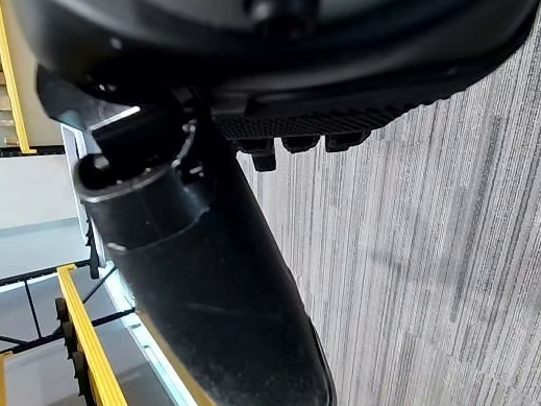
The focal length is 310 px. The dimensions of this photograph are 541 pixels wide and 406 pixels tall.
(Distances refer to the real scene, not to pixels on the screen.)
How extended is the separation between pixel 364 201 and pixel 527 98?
35.6 cm

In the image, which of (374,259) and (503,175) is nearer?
(503,175)

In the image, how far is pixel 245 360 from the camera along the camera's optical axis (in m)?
0.077

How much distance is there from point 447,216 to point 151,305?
67.4 centimetres

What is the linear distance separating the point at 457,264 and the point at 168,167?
0.699 m

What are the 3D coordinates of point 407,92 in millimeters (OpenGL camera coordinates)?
(27, 22, -65)

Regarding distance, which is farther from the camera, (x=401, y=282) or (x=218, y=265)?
(x=401, y=282)

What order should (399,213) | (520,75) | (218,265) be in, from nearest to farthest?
1. (218,265)
2. (520,75)
3. (399,213)

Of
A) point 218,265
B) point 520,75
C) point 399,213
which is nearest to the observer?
point 218,265

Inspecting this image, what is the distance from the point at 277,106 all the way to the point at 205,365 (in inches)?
2.50

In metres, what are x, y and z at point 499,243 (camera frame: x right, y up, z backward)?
(0.404, -0.073, -0.568)

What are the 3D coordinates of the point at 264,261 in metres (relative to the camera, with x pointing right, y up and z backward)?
(-0.002, -0.014, -0.076)

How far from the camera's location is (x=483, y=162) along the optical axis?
1.872 feet

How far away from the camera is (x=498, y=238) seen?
1.864ft

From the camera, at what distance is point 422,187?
65.9cm

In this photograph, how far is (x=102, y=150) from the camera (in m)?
0.062

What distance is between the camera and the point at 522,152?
0.525 meters

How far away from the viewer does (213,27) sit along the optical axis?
48 millimetres

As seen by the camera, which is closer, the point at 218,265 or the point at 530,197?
the point at 218,265

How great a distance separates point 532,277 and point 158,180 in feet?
2.211

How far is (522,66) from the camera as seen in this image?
0.509 meters

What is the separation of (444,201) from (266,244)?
25.54 inches

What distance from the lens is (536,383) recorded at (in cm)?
54.9
